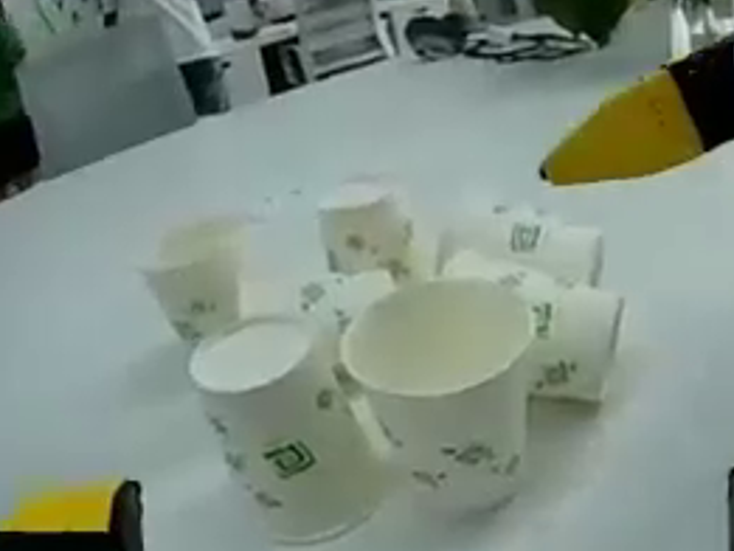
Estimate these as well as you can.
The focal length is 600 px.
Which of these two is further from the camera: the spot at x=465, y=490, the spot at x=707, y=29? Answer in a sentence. When the spot at x=465, y=490 and the spot at x=707, y=29 are compared by camera distance, the farther is the spot at x=707, y=29.
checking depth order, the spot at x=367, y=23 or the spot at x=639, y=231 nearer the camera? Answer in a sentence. Of the spot at x=367, y=23 and the spot at x=639, y=231, the lower depth value goes to the spot at x=639, y=231.
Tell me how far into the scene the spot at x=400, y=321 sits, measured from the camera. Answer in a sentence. From where the picture was taken, the spot at x=400, y=321 is about 243 mm away.
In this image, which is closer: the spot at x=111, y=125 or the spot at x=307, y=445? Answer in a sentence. Of the spot at x=111, y=125 and the spot at x=307, y=445, the camera is closer to the spot at x=307, y=445.
